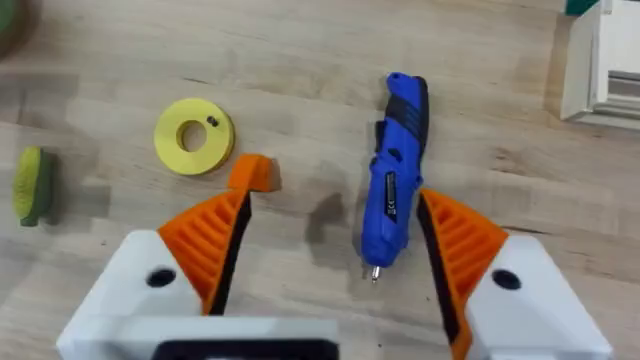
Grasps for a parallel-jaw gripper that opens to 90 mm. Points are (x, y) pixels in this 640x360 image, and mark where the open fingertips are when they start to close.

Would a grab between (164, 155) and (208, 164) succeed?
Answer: No

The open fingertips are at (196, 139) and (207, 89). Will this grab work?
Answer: Yes

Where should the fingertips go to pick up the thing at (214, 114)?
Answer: [[176, 181], [196, 138]]

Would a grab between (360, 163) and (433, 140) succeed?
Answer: Yes

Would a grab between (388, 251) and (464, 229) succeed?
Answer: No

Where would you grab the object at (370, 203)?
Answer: [[359, 166], [432, 175]]

